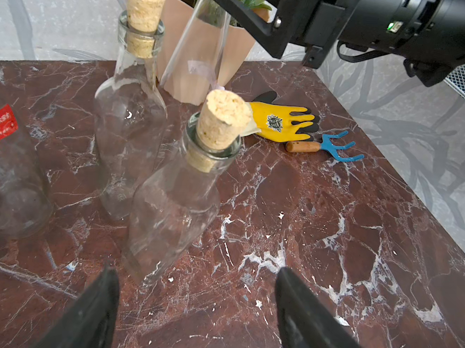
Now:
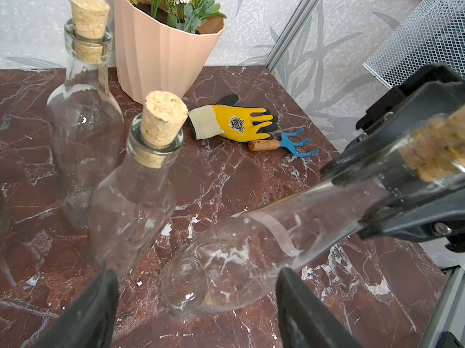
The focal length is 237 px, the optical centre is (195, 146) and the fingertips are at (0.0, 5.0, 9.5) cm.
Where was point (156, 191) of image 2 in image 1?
[203, 196]
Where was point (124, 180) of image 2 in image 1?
[170, 181]
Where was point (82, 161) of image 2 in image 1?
[122, 153]
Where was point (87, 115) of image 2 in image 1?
[133, 109]
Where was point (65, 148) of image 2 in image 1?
[108, 140]
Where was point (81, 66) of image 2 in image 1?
[133, 60]
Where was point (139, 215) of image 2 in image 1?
[184, 217]
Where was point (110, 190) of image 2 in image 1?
[155, 189]
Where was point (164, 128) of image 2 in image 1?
[226, 132]
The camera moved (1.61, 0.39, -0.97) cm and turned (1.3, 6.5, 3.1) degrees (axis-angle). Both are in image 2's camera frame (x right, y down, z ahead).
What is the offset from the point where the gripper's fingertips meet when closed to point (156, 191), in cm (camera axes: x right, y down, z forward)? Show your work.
In image 1: (203, 196)
Lens distortion: small
Corrected for the turn = (203, 196) rotated by (-1.3, -6.5, -3.1) degrees = (179, 202)
Parallax in x = 179 - 156 = 23 px
Pixels from centre = 179 - 195 = -16 px
Depth = (focal length × move right - pixels from centre × move ahead) / parallax = (237 × 1.61 - (-16) × (-0.97)) / 23 = (381.57 - 15.52) / 23 = 366.05 / 23 = 15.9 cm
Right of the camera ≈ -2.6 cm
Down from the camera ≈ 2.8 cm
From the fingertips = (right, down, depth) - fingertips = (-2.6, 2.8, 15.9) - (0.0, 5.0, 9.5) = (-2.6, -2.2, 6.4) cm
Is that point where the fingertips would close? no
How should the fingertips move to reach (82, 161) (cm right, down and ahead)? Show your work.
In image 1: (122, 153)
Lens distortion: small, but non-square pixels can throw off triangulation
Estimated depth ≈ 21.9 cm
Right of the camera = (x - centre x) × depth / focal length = (82 - 195) × 21.9 / 237 = -10.4 cm
Down from the camera = (y - centre y) × depth / focal length = (161 - 146) × 21.9 / 237 = 1.4 cm
From the fingertips = (right, down, depth) - fingertips = (-10.4, 1.4, 21.9) - (0.0, 5.0, 9.5) = (-10.4, -3.6, 12.4) cm
Is that point where the fingertips would close? no
